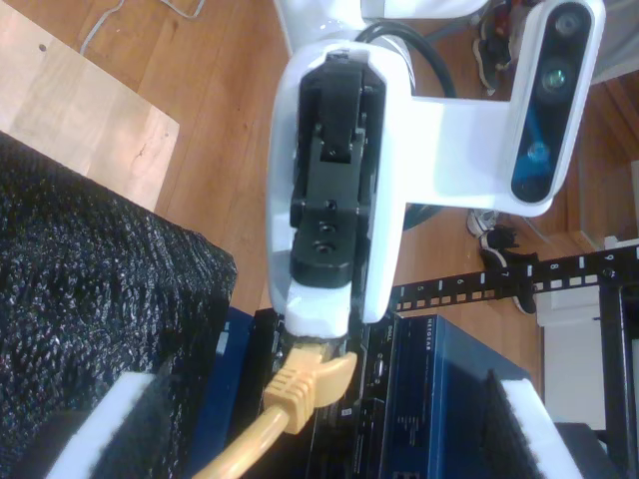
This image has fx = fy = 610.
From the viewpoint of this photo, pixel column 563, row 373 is 346 cm away.
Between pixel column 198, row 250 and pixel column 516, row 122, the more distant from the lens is pixel column 198, row 250.
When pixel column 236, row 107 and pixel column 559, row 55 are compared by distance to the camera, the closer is pixel column 559, row 55.
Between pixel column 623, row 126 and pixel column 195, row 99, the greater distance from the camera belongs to pixel column 623, row 126.
